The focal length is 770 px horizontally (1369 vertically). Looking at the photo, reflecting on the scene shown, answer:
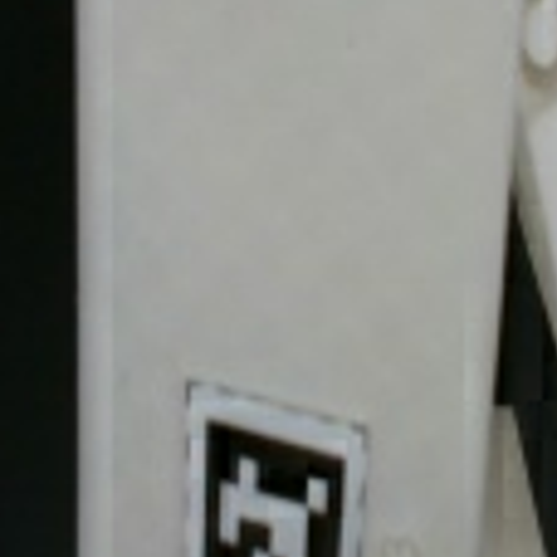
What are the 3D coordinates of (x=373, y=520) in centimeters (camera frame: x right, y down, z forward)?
(1.3, 1.8, 10.2)

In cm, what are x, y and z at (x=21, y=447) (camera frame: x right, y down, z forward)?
(-10.1, 3.8, 31.8)

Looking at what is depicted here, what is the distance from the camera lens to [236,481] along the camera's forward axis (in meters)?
0.11

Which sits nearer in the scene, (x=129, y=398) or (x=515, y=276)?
(x=129, y=398)

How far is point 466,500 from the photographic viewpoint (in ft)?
0.32

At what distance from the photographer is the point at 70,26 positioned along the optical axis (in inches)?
11.32

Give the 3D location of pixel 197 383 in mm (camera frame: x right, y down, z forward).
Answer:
(-11, 8, 106)

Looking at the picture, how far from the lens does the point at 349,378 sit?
100mm

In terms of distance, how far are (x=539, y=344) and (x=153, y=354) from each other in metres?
0.20

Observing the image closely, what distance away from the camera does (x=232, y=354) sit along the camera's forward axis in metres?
0.10

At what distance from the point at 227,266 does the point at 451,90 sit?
32 millimetres

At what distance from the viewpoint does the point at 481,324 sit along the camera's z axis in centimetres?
9.4

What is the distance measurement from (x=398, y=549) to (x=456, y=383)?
0.050ft

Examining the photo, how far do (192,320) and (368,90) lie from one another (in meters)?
0.03

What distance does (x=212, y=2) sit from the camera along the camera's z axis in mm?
99

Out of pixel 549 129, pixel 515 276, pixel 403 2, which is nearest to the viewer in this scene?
pixel 403 2

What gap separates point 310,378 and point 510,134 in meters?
0.03

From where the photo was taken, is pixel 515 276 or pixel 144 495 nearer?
pixel 144 495

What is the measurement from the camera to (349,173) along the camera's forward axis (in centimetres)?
9.6

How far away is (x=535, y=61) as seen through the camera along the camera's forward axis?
0.13 metres

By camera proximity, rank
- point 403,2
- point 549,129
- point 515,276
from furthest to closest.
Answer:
point 515,276 → point 549,129 → point 403,2

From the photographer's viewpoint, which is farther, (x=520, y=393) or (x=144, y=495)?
(x=520, y=393)

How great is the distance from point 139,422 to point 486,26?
0.182 feet
